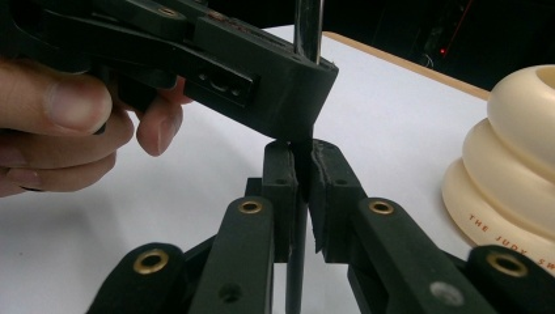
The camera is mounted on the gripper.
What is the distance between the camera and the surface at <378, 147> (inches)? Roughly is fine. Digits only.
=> 10
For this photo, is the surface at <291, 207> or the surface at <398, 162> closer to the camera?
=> surface at <291, 207>
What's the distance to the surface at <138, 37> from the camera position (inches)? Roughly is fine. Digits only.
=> 3
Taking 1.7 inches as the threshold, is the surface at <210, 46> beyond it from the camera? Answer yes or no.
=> yes
